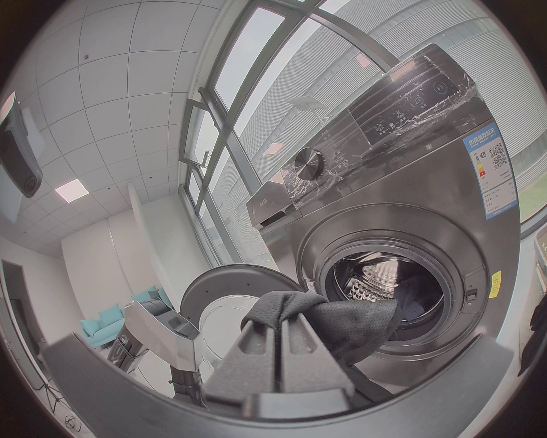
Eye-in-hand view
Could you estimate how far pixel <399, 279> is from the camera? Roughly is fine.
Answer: 0.4 m
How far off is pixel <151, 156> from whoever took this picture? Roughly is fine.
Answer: 2.1 m
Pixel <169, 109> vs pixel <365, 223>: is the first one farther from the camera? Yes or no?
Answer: yes
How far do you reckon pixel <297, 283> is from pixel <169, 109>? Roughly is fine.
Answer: 2.7 m
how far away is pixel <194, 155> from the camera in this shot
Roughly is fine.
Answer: 2.6 m
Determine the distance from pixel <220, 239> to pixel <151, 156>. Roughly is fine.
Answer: 2.2 m
